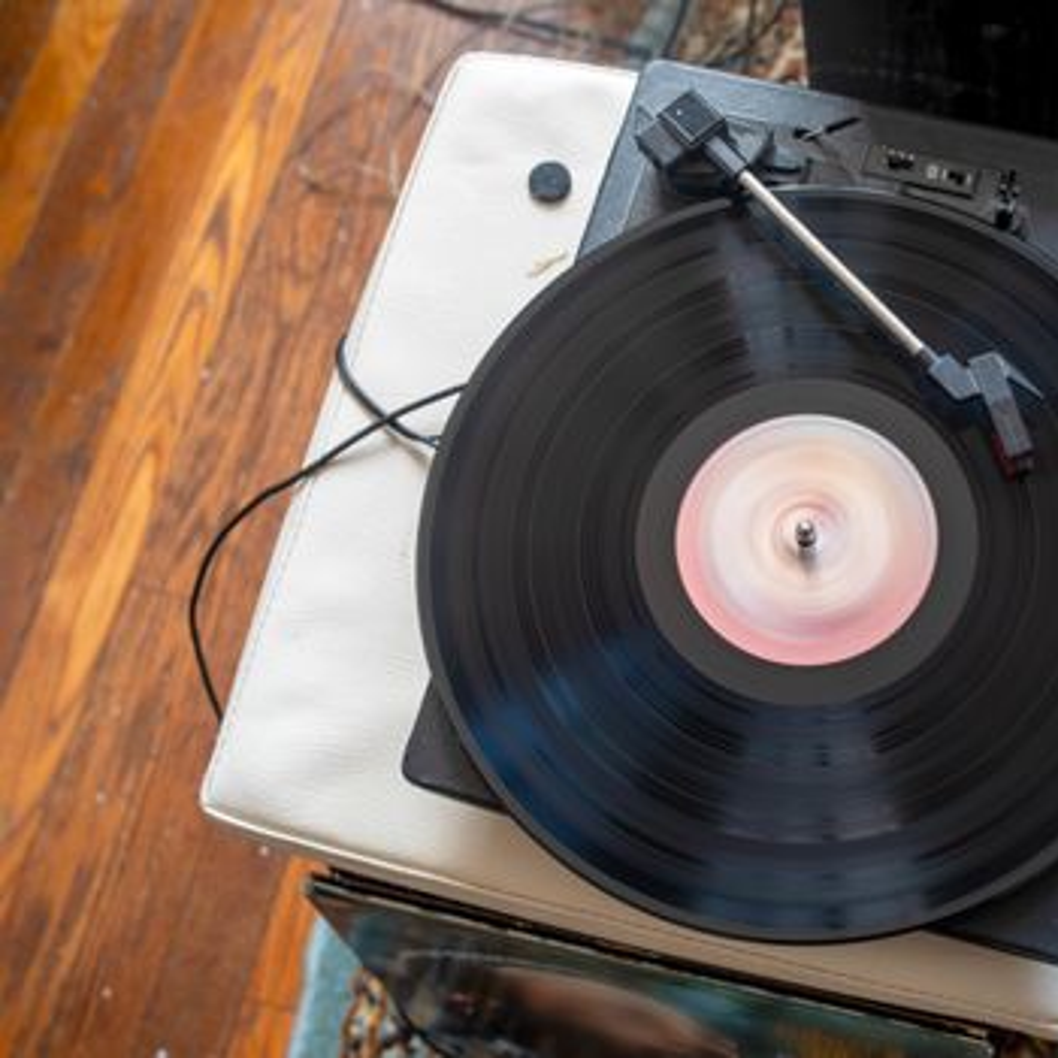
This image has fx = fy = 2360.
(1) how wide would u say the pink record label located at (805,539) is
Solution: 10.1 cm
